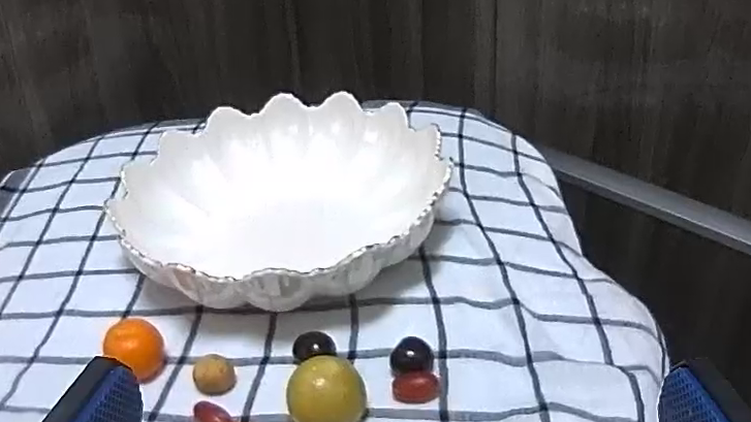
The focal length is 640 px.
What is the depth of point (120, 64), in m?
0.785
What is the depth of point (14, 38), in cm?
65.9
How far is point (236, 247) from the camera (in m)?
0.518
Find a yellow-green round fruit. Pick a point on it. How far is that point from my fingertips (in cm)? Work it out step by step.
Where the fingertips would meet: at (406, 345), depth ≈ 12.9 cm
Yellow-green round fruit: at (325, 390), depth ≈ 34.4 cm
Ahead = object depth - fingertip depth = 34.4 - 12.9 = 21.5 cm
Right of the fingertips ≈ -4.3 cm
Down from the fingertips ≈ 8.8 cm
Straight-line distance = √(ahead² + right² + down²) = √(21.5² + (-4.3)² + 8.8²) = 23.6 cm
